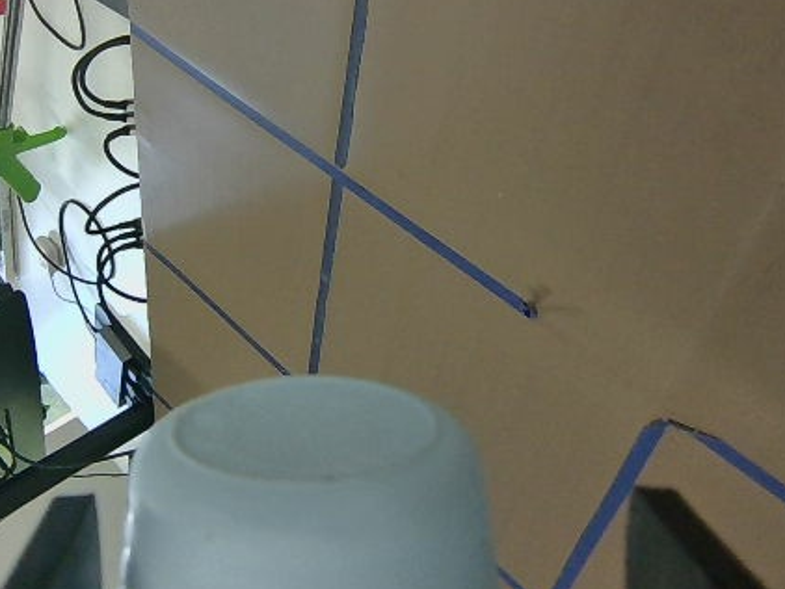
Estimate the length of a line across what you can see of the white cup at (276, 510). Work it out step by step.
Physical size ≈ 5.6 cm
Endpoints: (129, 510), (486, 510)
Size in the image = 486 − 129 = 357 px
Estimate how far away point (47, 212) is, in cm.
123.1
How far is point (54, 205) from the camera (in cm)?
119.8
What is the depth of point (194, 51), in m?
0.638
